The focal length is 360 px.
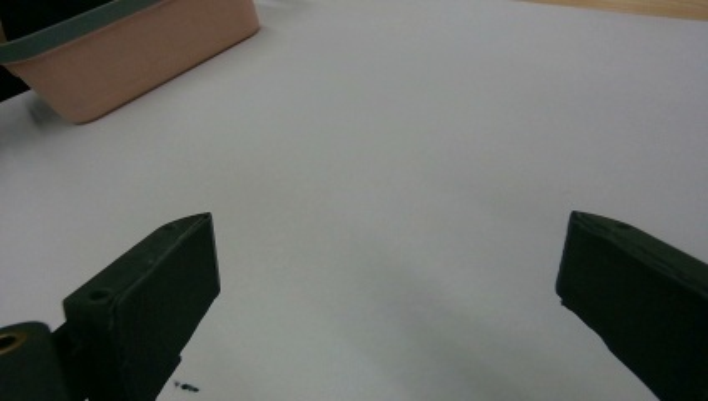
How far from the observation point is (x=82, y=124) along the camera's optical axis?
379 mm

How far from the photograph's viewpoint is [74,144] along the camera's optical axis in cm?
35.3

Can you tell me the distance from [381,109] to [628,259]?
23.3cm

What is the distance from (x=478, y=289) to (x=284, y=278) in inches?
3.89

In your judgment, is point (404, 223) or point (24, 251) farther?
point (24, 251)

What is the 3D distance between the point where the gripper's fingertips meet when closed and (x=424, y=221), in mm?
95

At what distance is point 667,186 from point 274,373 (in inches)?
8.48

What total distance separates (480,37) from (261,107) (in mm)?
210

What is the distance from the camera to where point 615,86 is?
248 mm

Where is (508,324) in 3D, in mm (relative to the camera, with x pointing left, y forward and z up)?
(-67, 155, -54)

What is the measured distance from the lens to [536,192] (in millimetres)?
200

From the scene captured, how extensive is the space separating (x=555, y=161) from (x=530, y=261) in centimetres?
7.4

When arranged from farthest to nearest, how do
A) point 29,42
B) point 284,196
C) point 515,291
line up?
point 29,42
point 284,196
point 515,291

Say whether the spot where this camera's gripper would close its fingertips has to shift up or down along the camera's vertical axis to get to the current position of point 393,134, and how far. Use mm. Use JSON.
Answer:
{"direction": "up", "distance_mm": 54}

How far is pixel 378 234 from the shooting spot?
0.202m

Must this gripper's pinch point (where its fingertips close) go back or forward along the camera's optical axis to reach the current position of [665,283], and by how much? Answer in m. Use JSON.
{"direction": "back", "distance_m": 0.049}

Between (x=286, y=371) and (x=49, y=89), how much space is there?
369mm

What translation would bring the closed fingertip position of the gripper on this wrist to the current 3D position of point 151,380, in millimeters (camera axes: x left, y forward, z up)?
(46, -46, -27)

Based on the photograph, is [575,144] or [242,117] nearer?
[575,144]

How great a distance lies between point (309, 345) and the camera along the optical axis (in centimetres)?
16.7

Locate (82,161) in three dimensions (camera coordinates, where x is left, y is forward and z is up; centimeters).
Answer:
(24.5, 32.6, 3.5)

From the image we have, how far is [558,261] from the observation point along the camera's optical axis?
17.0cm

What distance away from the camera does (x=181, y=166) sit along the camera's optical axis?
28.8 centimetres

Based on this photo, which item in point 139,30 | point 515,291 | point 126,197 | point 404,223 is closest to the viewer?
point 515,291

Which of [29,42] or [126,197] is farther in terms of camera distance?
[29,42]

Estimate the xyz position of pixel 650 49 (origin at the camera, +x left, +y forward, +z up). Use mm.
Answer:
(-220, 267, 112)

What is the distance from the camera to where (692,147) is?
19.9 cm
